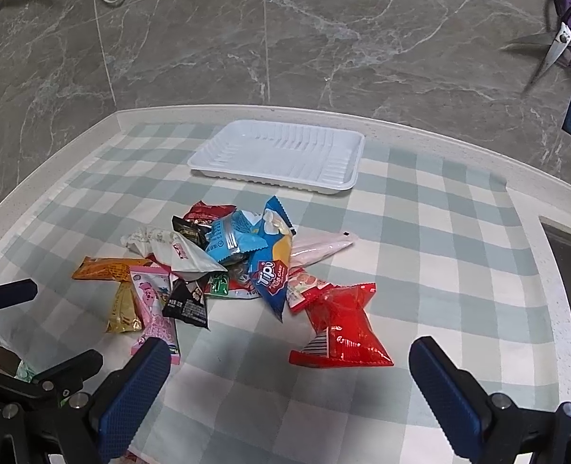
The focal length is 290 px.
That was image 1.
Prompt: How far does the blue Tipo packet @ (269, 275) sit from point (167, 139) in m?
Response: I'd say 0.492 metres.

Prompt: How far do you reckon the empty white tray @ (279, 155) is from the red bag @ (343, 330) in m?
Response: 0.377 metres or so.

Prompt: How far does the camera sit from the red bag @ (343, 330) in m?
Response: Estimated at 0.203 metres.

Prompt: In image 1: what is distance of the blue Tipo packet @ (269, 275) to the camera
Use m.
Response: Close to 0.259 metres.

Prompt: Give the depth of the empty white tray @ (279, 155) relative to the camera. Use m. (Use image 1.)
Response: Maybe 0.511 metres.

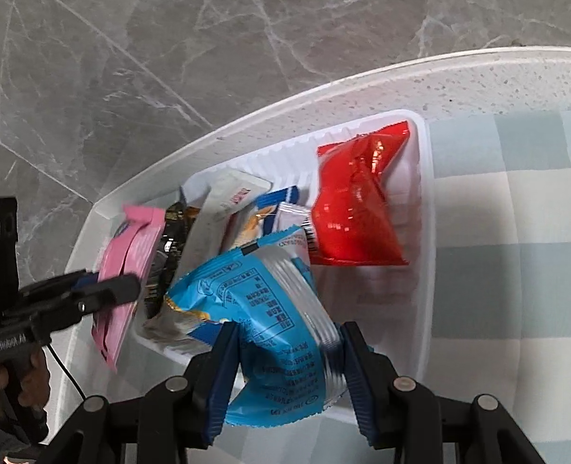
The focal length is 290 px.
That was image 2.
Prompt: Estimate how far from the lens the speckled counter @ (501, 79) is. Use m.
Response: Its depth is about 0.130 metres.

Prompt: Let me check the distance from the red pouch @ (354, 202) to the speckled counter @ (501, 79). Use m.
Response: Estimated: 0.136 metres.

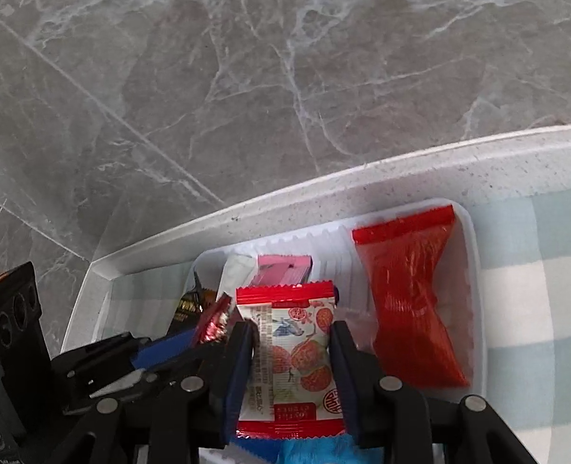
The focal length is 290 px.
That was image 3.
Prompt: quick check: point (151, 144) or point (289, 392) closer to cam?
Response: It looks like point (289, 392) is nearer.

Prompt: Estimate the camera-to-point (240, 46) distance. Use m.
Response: About 0.132 metres from the camera.

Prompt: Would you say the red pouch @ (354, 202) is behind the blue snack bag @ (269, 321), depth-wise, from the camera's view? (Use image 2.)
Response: yes

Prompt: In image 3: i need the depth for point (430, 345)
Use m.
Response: 0.119 metres or so.

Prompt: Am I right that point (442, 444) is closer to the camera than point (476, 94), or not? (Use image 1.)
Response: yes

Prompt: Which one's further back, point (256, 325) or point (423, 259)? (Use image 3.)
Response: Point (423, 259) is further away.

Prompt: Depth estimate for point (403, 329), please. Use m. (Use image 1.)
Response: About 0.259 metres from the camera.

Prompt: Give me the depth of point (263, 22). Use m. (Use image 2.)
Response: I'd estimate 0.163 metres.

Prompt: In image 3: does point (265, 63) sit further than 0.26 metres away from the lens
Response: no

